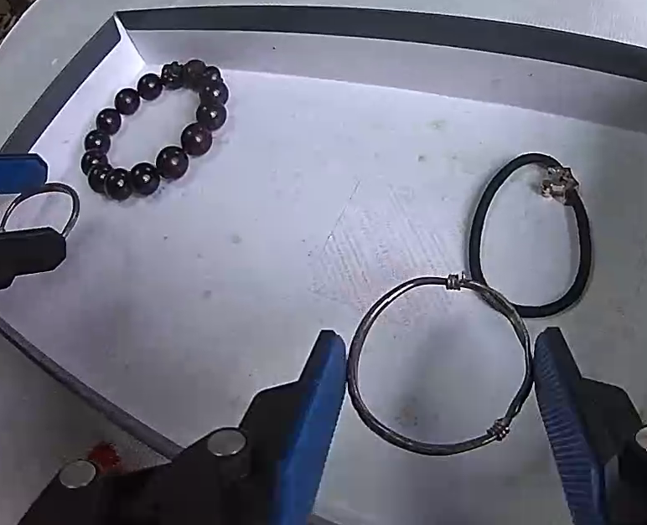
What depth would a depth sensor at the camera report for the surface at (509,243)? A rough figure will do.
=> About 164mm
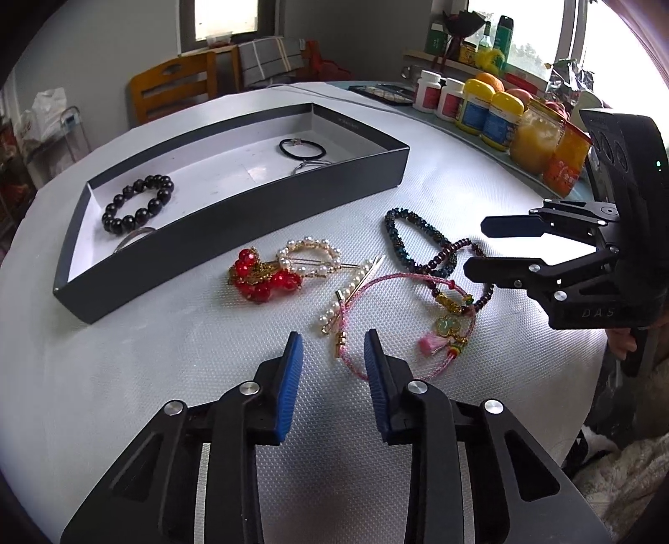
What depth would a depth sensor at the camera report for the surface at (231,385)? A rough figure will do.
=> About 114mm
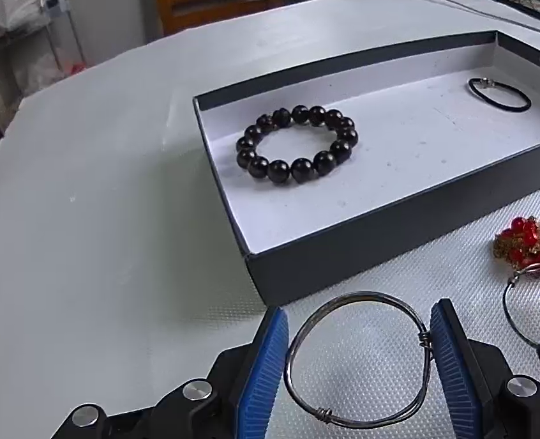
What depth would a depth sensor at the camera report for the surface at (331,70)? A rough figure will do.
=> About 298mm
